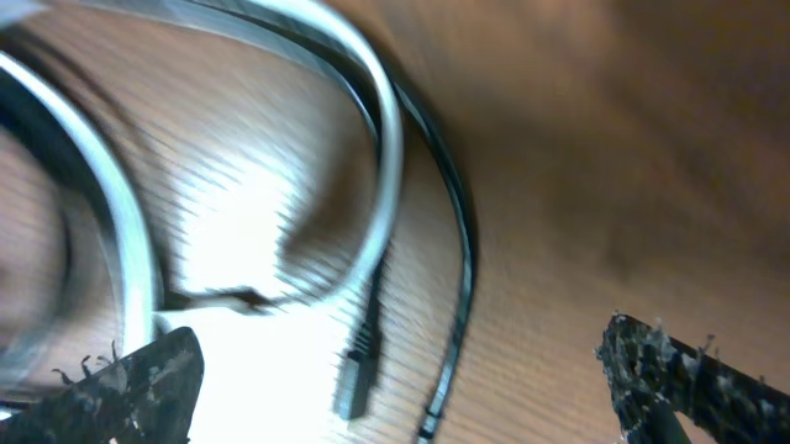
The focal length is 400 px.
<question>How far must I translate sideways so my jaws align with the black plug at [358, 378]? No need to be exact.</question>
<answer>1 centimetre left</answer>
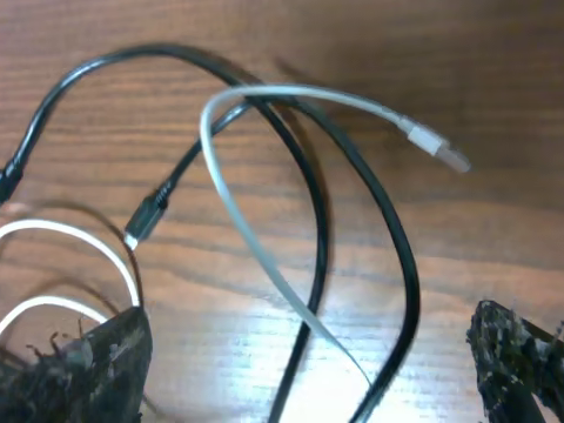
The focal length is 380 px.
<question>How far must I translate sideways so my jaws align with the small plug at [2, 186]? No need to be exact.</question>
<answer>16 centimetres left</answer>
